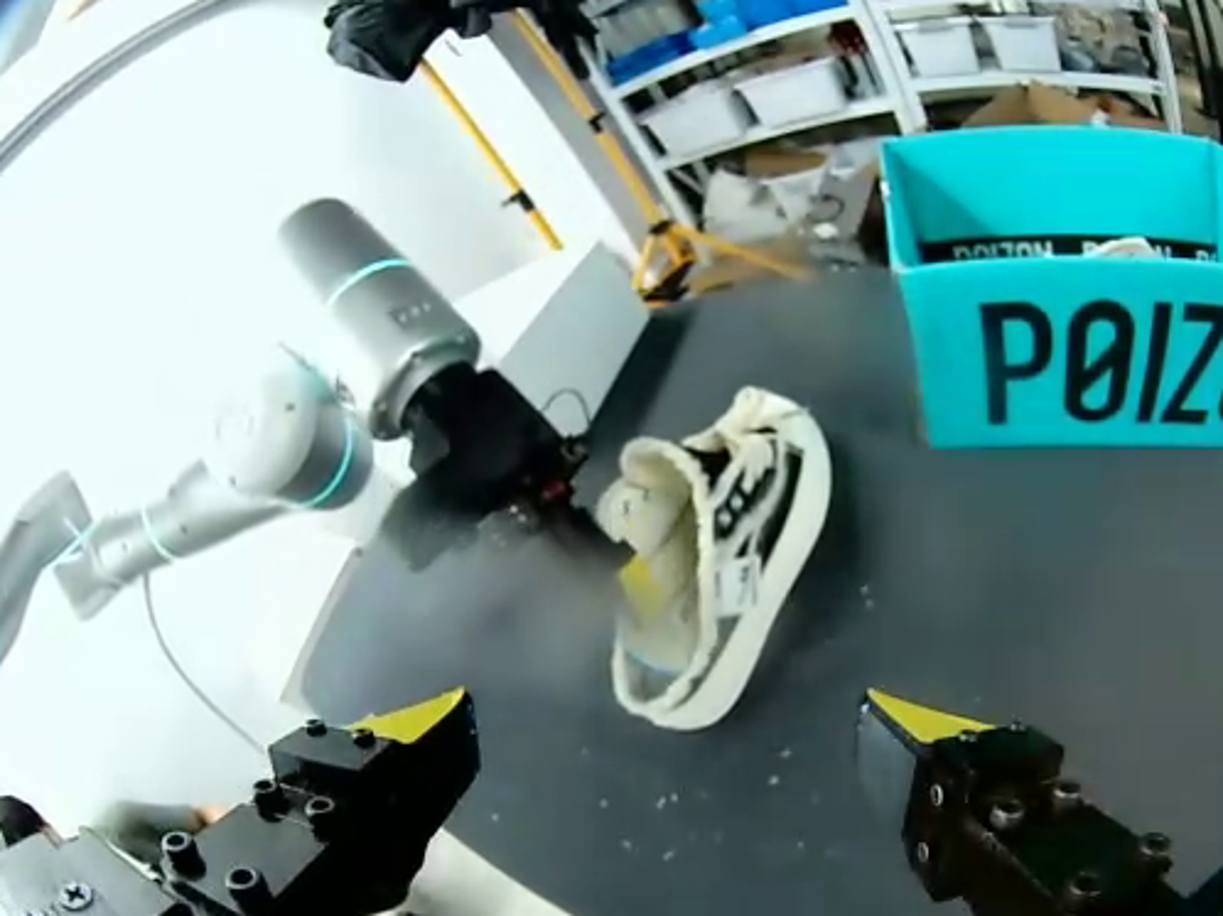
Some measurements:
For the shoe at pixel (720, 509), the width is 14cm.
